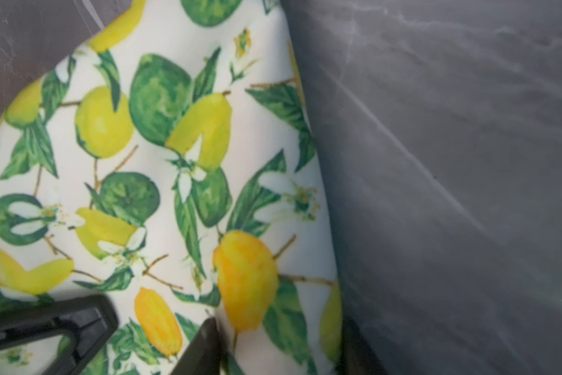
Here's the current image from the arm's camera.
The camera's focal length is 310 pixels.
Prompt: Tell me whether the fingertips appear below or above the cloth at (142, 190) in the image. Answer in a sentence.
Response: In the image, the fingertips are below the cloth at (142, 190).

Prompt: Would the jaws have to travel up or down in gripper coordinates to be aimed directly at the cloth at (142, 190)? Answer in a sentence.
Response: Move the gripper up.

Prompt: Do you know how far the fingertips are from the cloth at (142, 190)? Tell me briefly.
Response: Around 62 millimeters, I'd say.

